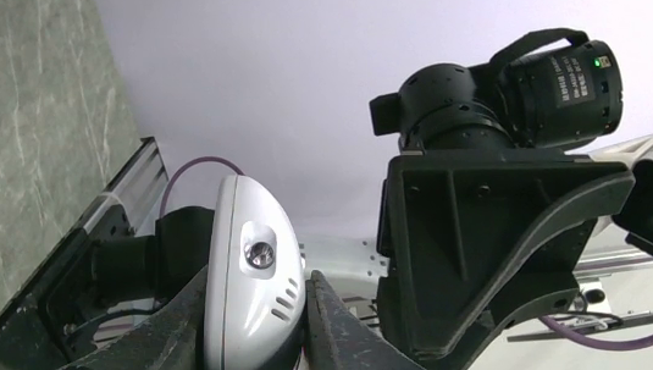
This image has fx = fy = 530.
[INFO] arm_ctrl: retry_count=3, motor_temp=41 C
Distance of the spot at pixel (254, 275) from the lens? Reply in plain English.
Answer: About 0.102 m from the camera.
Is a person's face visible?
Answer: No, none is visible.
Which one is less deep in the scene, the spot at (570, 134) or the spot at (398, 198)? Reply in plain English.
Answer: That's the spot at (398, 198).
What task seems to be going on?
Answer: A gripper seems to be holding or handling a rounded white object.
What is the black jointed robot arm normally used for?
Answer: Moving and handling objects
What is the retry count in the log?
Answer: The retry count is 3.
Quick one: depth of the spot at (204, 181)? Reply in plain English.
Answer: Approximately 0.774 m.
